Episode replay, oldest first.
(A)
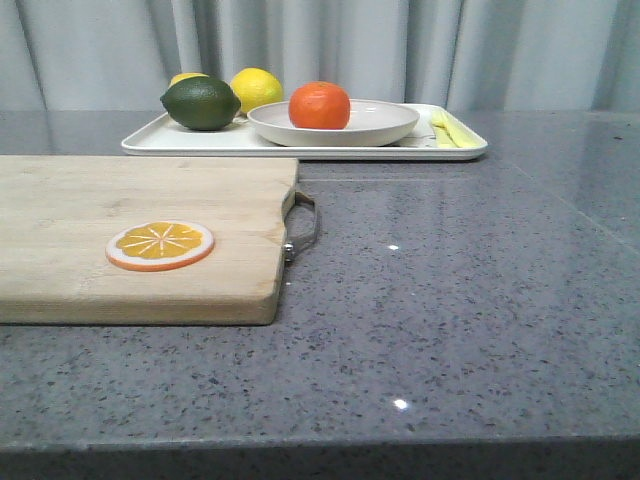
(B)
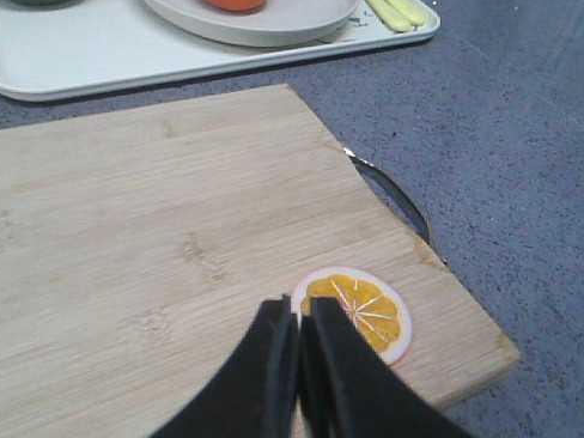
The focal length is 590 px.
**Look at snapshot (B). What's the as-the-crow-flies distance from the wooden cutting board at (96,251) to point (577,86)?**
Just about 41.4 centimetres.

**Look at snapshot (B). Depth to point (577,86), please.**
Around 49.4 centimetres.

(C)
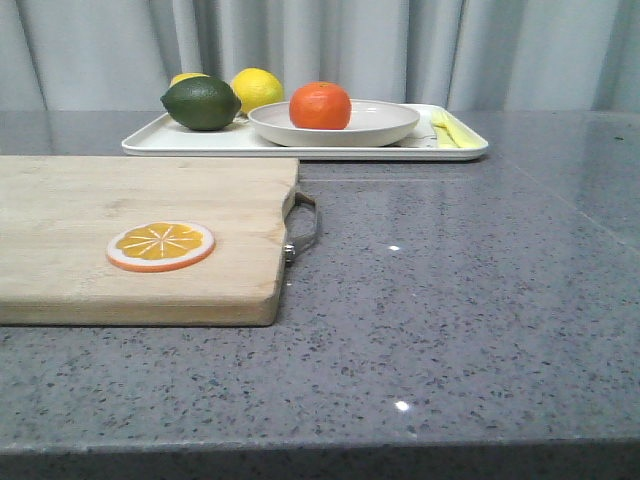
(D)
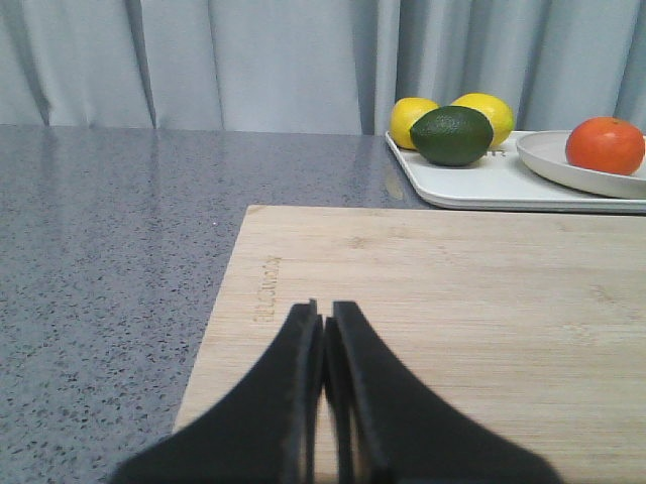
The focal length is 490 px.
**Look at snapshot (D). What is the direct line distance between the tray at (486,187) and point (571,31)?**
Just about 34.0 centimetres.

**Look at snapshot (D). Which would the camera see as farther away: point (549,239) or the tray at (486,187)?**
The tray at (486,187), I'd say.

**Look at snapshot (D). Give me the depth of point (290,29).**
63.0 centimetres or so.

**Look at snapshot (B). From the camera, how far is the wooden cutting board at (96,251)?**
Maybe 28.8 centimetres.

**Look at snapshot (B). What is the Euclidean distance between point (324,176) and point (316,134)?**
Straight line: 3.9 centimetres.

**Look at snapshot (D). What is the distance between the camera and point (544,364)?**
22.2 centimetres or so.

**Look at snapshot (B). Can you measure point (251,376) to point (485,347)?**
approx 21.8 centimetres

